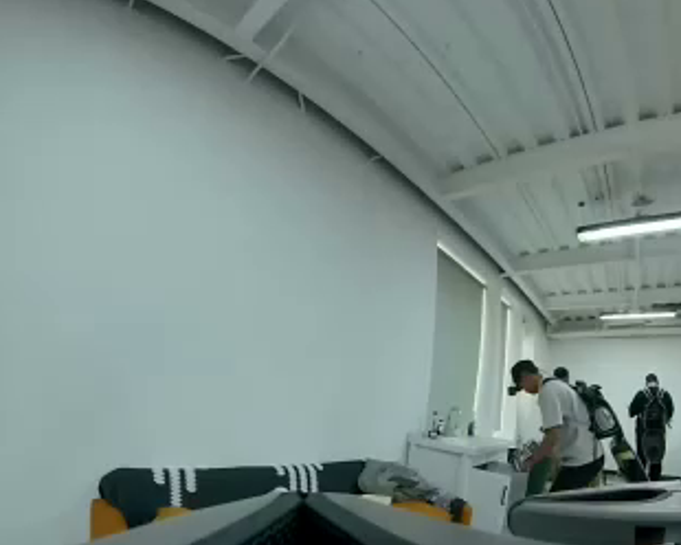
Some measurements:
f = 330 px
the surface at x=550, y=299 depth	197.5 in
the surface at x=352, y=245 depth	81.8 in
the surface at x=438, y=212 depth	120.5 in
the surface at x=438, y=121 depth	87.2 in
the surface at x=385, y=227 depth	93.6 in
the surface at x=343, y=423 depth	68.7 in
